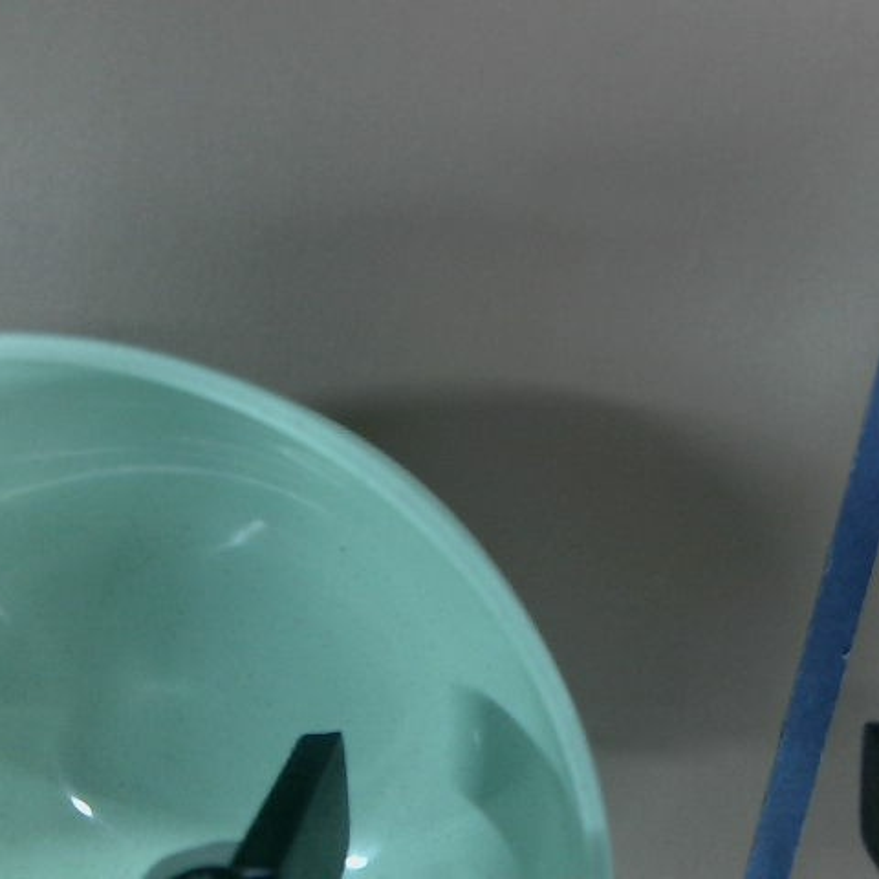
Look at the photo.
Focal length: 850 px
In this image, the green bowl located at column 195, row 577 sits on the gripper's left.
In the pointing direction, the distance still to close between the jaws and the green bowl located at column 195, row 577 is 14 millimeters.
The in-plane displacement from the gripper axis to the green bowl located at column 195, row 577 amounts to 81 millimeters left and 29 millimeters up.
